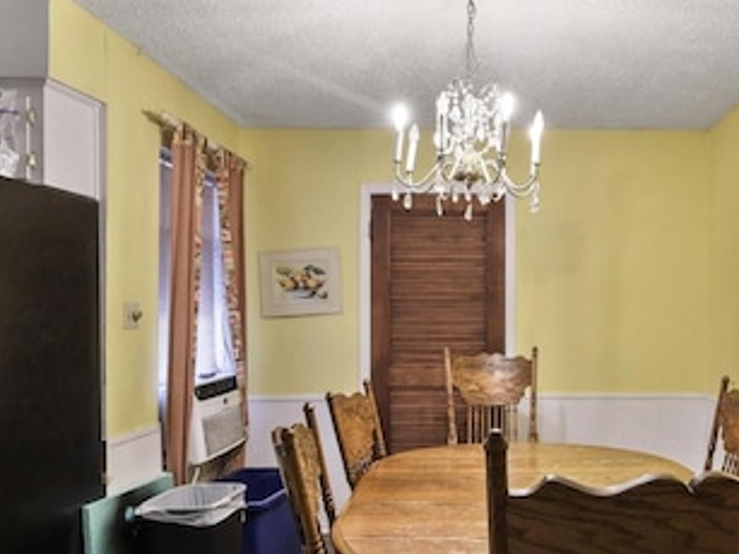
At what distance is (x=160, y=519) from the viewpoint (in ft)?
9.43

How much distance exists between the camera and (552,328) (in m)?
4.15

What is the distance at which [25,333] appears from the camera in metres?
2.45

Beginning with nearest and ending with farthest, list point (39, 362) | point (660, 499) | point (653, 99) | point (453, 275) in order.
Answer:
1. point (660, 499)
2. point (39, 362)
3. point (653, 99)
4. point (453, 275)

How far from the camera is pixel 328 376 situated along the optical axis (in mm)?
4369

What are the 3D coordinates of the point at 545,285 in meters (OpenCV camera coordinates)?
(1.07, 0.05, 4.16)

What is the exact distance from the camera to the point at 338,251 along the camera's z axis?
4.38 meters

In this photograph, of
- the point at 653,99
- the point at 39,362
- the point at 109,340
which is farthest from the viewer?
the point at 653,99

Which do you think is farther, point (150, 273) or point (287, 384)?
point (287, 384)

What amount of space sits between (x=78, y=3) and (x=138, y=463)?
5.88 feet

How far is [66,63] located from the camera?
9.33 feet

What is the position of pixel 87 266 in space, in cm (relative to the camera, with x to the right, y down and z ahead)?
(-96, -3, 279)

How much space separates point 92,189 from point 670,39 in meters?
2.34

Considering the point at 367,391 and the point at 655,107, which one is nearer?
the point at 367,391

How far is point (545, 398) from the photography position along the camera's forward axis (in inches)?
162

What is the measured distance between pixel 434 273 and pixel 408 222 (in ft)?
1.11

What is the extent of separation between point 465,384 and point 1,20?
2255mm

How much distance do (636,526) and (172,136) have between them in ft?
10.2

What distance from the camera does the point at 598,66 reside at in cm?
312

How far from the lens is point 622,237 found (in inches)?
161

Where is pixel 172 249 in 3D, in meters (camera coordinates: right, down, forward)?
(-0.85, -0.11, 3.48)

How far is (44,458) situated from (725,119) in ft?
11.7

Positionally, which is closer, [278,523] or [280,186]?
[278,523]
